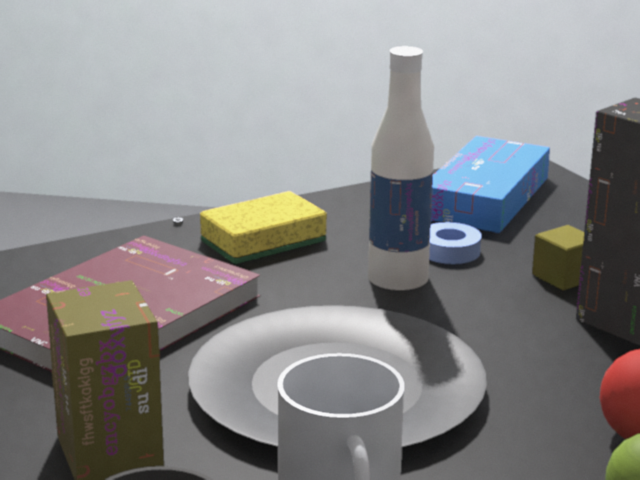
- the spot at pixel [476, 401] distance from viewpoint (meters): 1.08
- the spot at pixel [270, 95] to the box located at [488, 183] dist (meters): 2.32
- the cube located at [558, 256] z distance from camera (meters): 1.29
